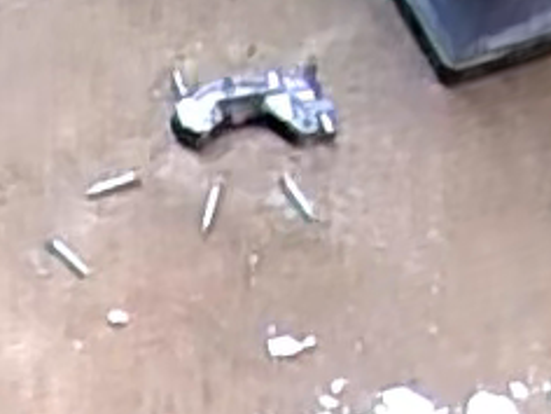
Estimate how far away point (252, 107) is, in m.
0.56
